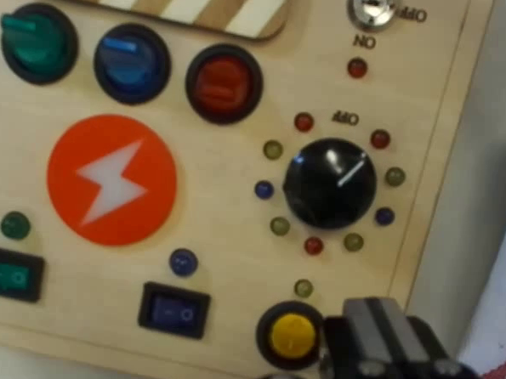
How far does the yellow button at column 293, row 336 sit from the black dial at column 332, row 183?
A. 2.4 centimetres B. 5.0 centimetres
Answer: B.
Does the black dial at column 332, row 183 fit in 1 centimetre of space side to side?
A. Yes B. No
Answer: B.
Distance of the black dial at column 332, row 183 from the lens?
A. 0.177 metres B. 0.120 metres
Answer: A.
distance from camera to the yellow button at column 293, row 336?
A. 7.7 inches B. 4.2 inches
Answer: A.
